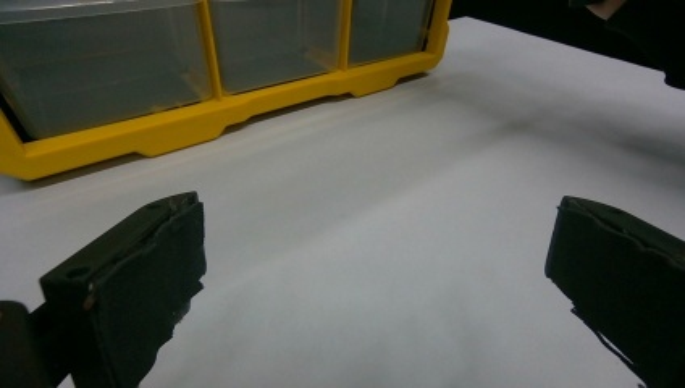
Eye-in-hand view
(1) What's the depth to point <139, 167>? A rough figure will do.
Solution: 0.23 meters
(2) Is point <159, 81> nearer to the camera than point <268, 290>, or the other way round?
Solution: point <268, 290>
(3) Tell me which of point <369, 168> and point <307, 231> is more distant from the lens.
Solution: point <369, 168>
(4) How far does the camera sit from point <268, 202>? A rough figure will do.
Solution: 0.21 meters
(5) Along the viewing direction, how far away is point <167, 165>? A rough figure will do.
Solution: 0.24 meters
